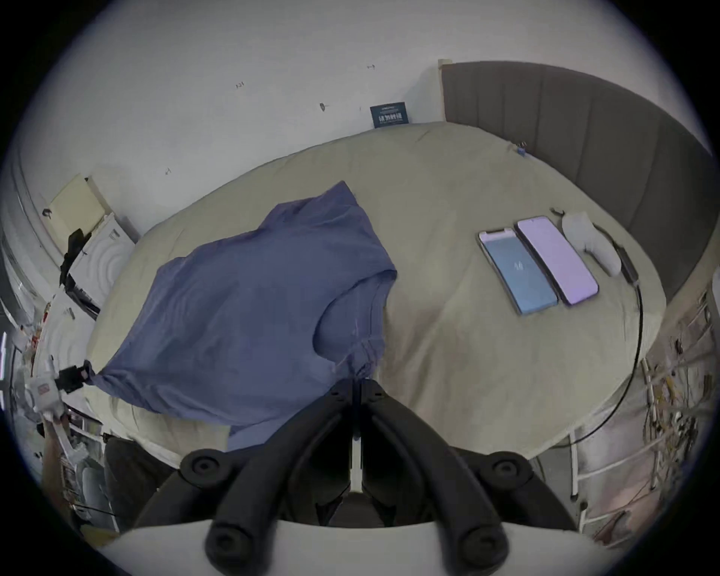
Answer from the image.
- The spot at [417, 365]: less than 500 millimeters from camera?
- yes
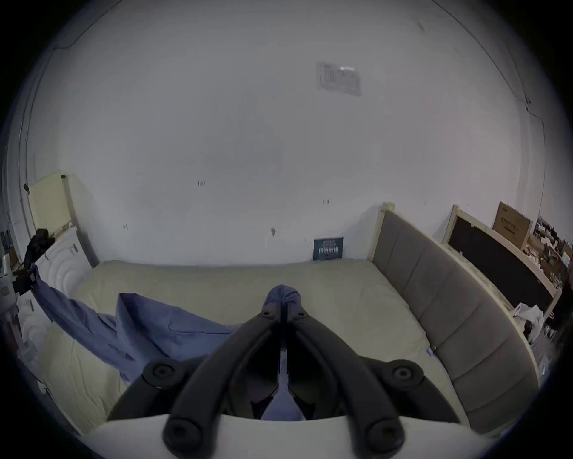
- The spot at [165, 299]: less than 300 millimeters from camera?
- no
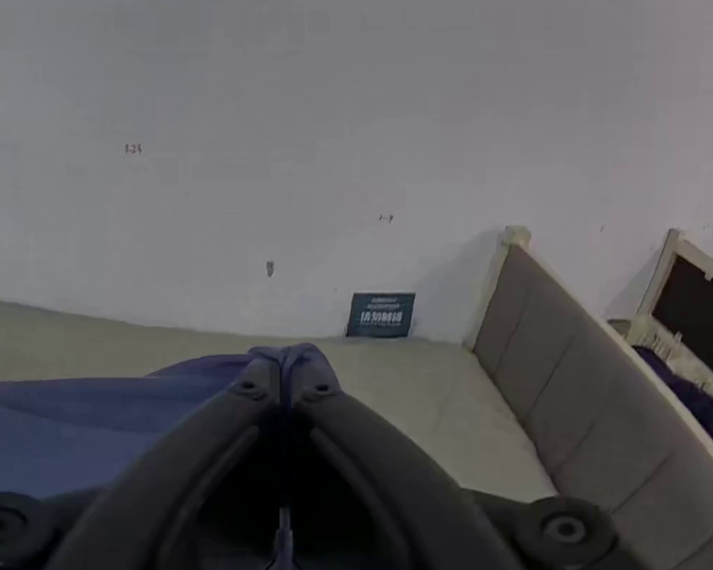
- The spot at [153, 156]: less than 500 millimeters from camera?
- no
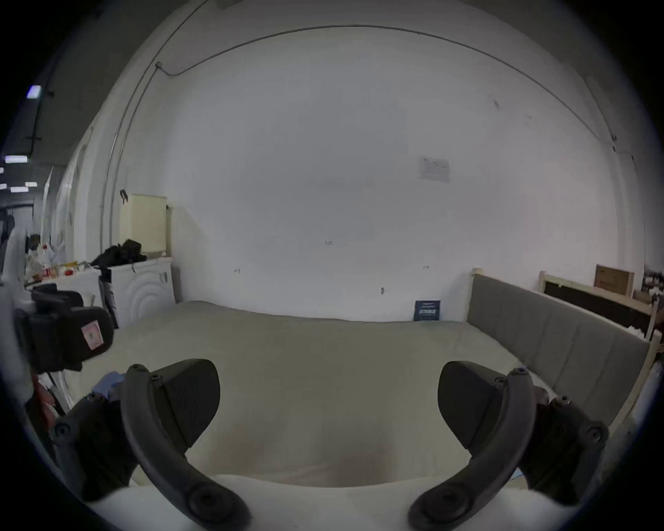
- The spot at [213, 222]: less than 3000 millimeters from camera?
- yes
